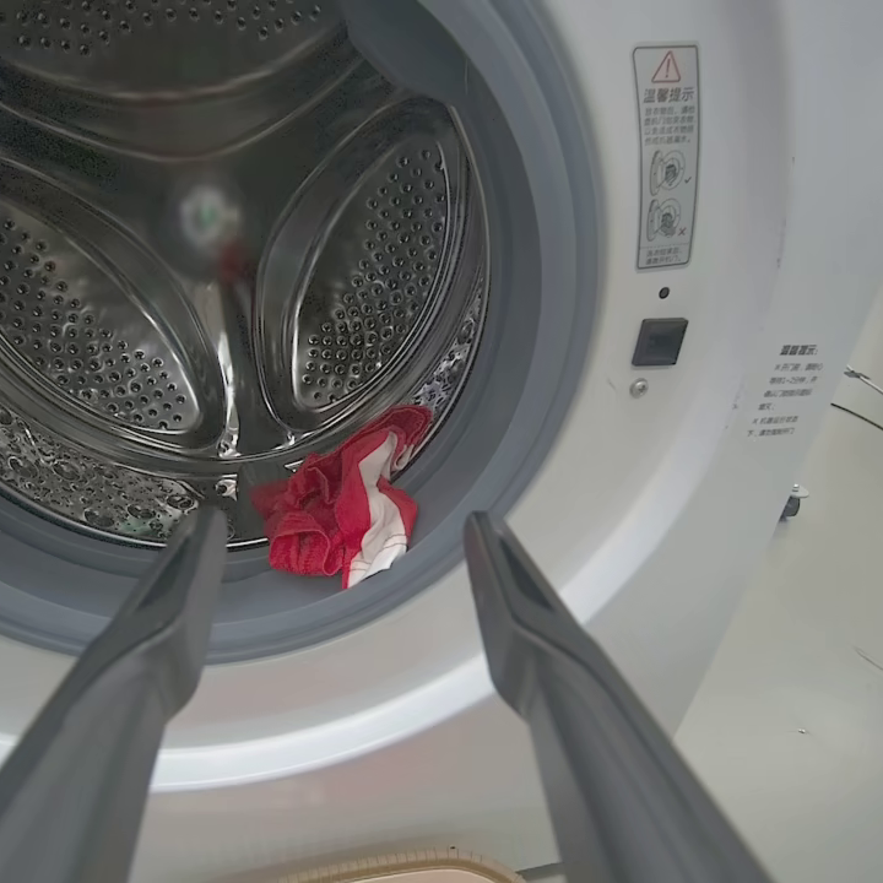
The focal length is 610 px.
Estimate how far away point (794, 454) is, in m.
0.291
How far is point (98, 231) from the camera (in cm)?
51.8
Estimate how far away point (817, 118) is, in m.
0.205
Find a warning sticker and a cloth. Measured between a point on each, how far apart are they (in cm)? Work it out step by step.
Warning sticker: at (662, 63), depth ≈ 19.9 cm
Cloth: at (335, 513), depth ≈ 27.6 cm
Difference across the image ≈ 19.4 cm
Depth difference = 27.6 − 19.9 = 7.7 cm
Straight-line distance = √(difference across the image² + depth difference²) = √(19.4² + 7.7²) = 20.9 cm
